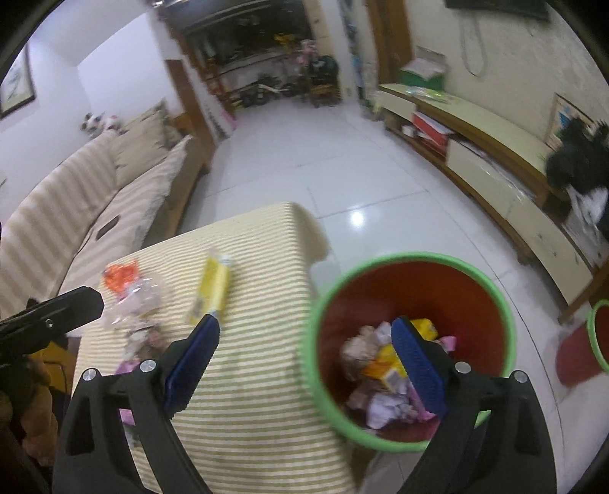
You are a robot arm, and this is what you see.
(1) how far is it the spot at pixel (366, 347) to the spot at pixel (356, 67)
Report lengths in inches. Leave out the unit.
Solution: 124
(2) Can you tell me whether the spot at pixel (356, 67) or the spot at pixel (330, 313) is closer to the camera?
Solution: spot at pixel (330, 313)
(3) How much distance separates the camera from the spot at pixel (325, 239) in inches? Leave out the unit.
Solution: 23
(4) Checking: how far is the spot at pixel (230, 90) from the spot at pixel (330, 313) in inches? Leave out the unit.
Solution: 189
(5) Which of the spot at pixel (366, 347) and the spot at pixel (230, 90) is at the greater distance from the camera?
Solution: spot at pixel (230, 90)
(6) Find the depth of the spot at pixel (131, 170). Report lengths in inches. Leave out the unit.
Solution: 46
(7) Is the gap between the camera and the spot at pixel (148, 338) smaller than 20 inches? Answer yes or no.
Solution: Yes
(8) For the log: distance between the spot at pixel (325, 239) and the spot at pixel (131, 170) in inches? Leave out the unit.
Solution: 57
